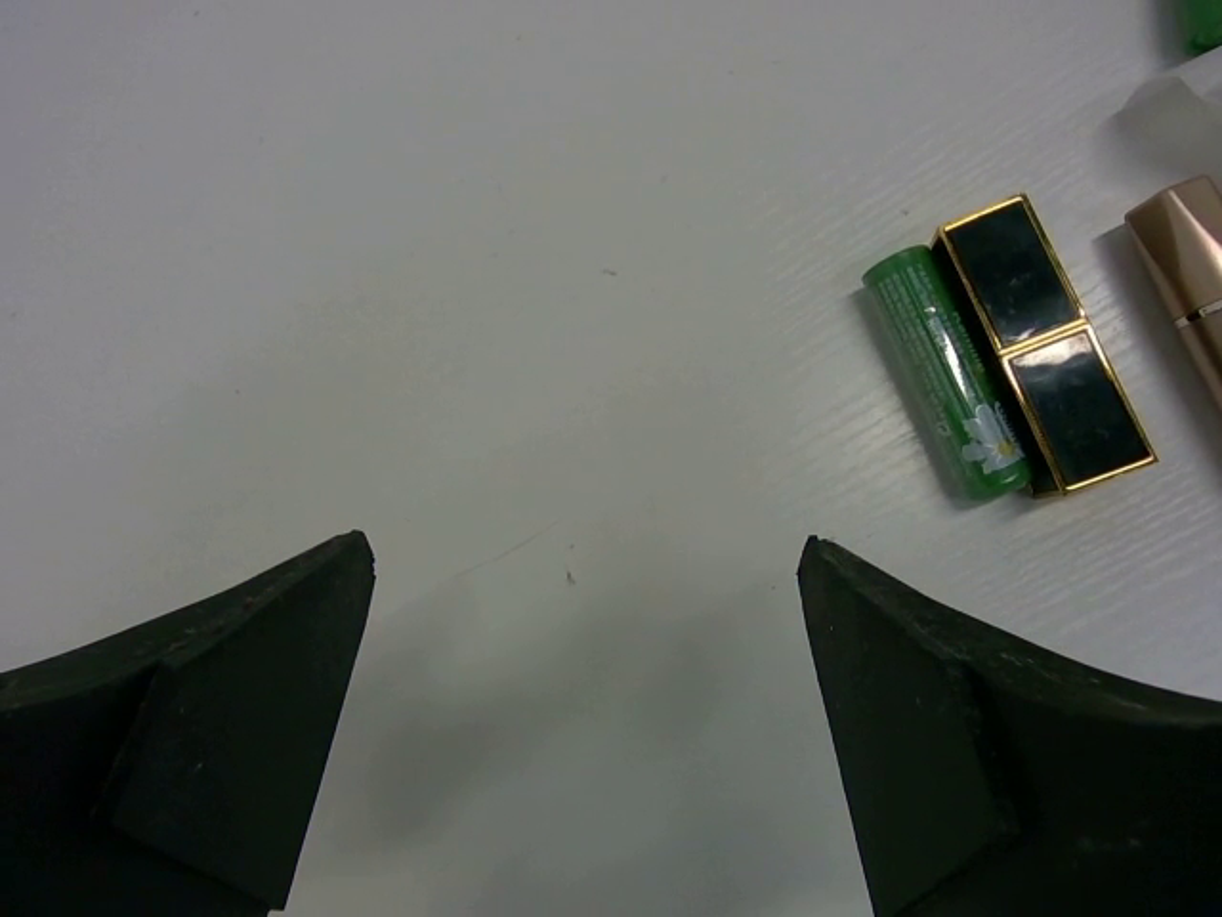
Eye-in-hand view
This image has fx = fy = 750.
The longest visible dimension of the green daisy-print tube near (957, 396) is 6.7 cm.
